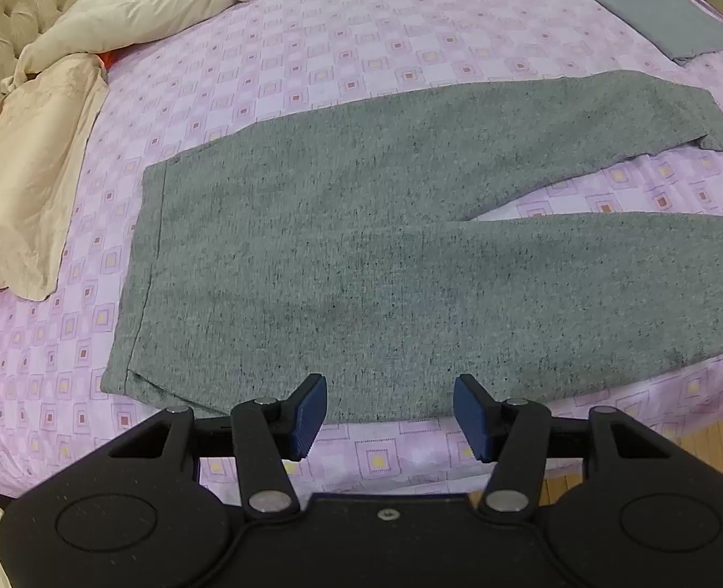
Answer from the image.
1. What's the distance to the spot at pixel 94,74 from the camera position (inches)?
Approx. 24.1 in
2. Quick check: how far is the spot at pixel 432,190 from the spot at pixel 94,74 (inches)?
Approx. 30.0 in
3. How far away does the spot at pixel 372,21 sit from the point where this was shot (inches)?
Approx. 20.4 in
